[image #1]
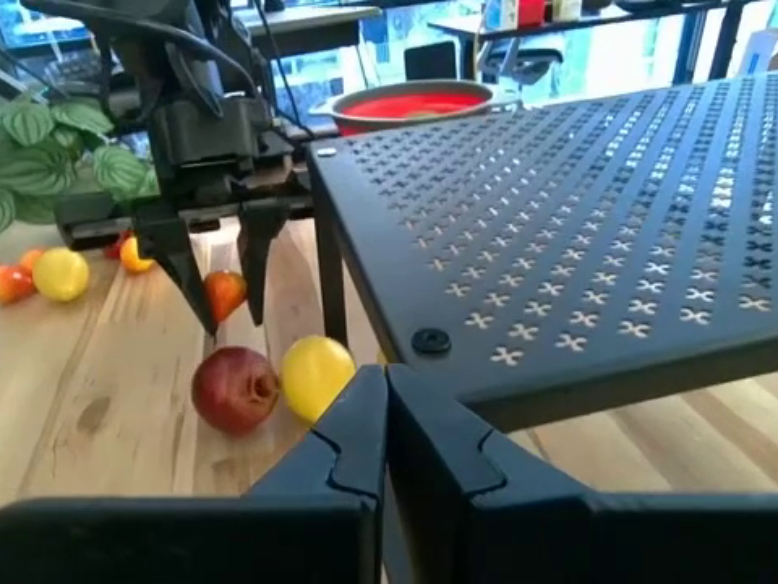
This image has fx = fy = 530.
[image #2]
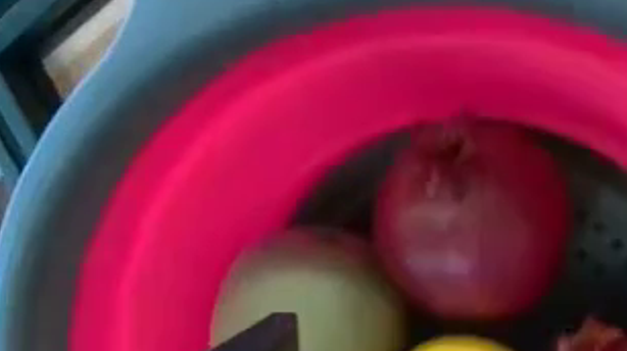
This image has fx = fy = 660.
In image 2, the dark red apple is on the right.
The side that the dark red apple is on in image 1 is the left.
